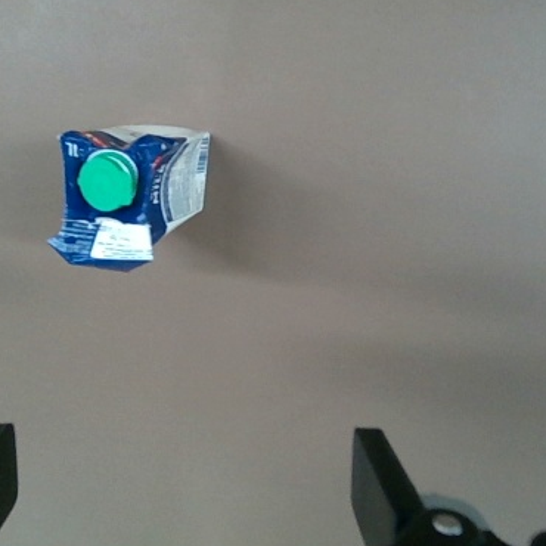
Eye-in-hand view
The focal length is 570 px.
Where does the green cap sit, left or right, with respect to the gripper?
left
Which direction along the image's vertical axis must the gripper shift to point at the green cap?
up
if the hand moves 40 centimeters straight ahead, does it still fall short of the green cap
Nope
